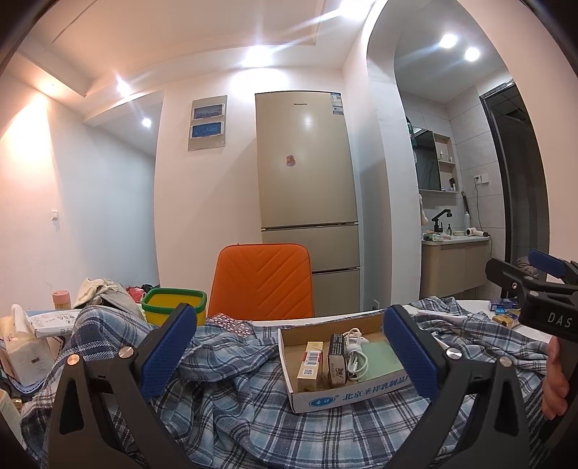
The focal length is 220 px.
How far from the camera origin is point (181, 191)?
1566mm

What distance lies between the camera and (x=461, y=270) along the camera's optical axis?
1265 millimetres

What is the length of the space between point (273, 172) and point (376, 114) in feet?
2.686

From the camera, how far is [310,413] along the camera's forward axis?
0.209 metres

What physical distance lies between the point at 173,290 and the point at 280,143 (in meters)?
0.934

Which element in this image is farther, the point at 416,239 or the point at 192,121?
the point at 192,121

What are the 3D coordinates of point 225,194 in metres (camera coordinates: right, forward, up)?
(-0.464, 1.591, 0.345)

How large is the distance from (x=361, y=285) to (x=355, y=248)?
654mm

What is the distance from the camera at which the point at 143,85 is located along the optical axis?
1420 mm

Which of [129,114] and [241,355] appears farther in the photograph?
[129,114]

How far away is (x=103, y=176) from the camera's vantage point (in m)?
2.006

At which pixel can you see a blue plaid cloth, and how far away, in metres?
(231, 403), 0.223 metres

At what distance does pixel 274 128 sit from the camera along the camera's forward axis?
1092 mm

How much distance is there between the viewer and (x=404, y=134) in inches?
47.69

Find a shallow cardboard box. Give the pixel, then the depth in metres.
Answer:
(343, 395), 0.210 metres

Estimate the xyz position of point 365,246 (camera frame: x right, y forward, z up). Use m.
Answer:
(0.596, 1.644, -0.042)

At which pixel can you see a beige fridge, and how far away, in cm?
(307,201), 112.1 cm

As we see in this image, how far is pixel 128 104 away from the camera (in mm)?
1559

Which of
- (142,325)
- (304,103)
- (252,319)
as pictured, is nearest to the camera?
(142,325)

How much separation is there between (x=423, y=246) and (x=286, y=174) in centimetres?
103.8
